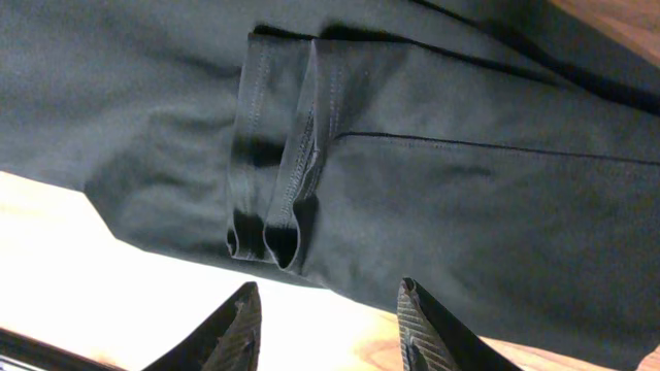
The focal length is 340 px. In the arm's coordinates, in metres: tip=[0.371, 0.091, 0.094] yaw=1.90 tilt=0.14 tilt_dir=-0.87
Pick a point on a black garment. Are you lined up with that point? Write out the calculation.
Black garment: at (425, 156)
Where the gripper would land: (351, 160)
Gap right in the image ~ 0.040 m
Gap up in the image ~ 0.005 m
Image right, in the arm's axes = (cos(yaw), sin(yaw)) = (cos(1.90), sin(1.90)) = (-0.323, 0.946)
Image up, in the arm's axes = (-sin(yaw), cos(yaw)) = (-0.946, -0.323)
Move = gap right * image right + gap up * image up = 0.040 * (-0.323, 0.946) + 0.005 * (-0.946, -0.323) = (-0.018, 0.036) m
Target = tip + move = (0.371, 0.091) + (-0.018, 0.036) = (0.353, 0.127) m
Distance to move = sqrt((-0.018)**2 + 0.036**2) = 0.040 m
Lined up (within 0.02 m)? 0.040 >= 0.02, so no
